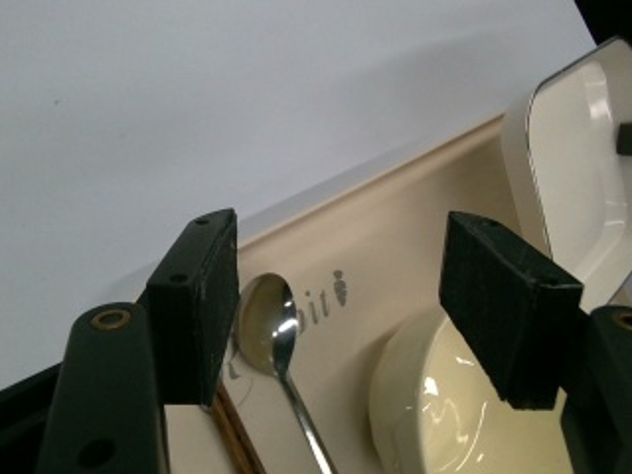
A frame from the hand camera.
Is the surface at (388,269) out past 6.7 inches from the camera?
yes

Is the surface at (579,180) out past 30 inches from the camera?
no

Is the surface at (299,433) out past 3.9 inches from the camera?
yes

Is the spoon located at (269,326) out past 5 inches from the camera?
yes

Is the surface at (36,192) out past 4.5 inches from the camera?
yes

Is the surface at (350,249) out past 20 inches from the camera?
no

